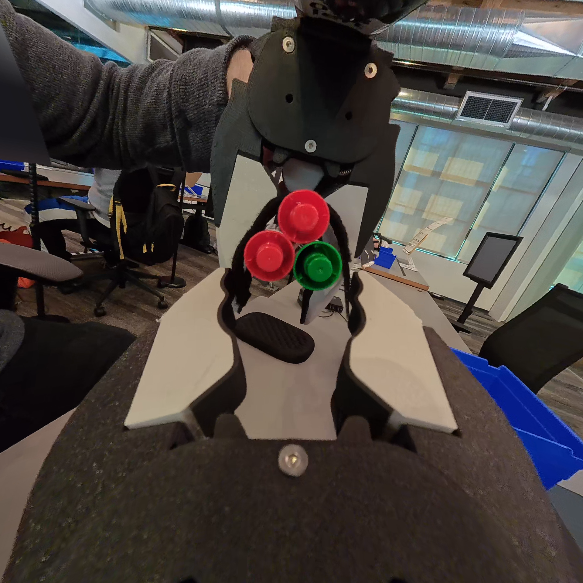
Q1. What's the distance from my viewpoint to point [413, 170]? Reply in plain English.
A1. In camera coordinates, point [413, 170] has a depth of 4.484 m.

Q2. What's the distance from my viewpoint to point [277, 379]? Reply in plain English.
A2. In camera coordinates, point [277, 379] has a depth of 0.437 m.

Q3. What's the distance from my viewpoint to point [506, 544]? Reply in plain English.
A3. In camera coordinates, point [506, 544] has a depth of 0.040 m.

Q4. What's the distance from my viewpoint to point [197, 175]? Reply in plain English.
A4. In camera coordinates, point [197, 175] has a depth of 2.708 m.

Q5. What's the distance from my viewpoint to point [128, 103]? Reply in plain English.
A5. In camera coordinates, point [128, 103] has a depth of 0.260 m.

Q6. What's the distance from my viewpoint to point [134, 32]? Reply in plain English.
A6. In camera coordinates, point [134, 32] has a depth of 3.809 m.

